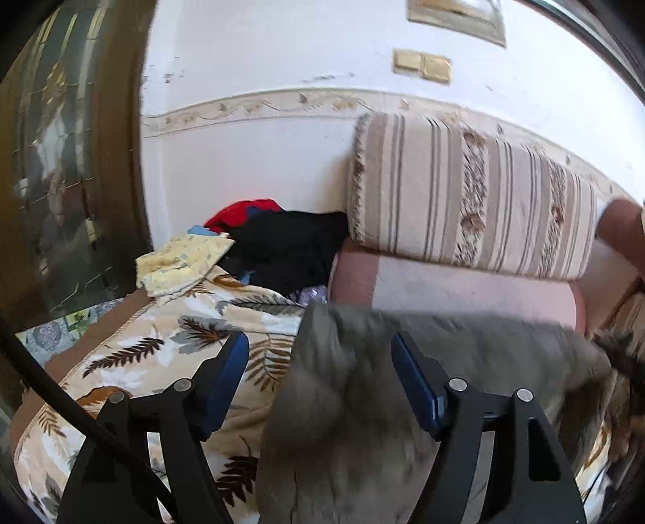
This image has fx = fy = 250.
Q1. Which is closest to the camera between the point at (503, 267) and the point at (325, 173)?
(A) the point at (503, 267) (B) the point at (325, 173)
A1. (A)

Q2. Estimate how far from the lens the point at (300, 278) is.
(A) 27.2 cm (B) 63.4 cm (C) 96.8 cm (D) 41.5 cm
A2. (B)

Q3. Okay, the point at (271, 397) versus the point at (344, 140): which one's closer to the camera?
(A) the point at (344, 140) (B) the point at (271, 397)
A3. (B)

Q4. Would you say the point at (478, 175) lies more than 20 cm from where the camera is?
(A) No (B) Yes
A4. (B)

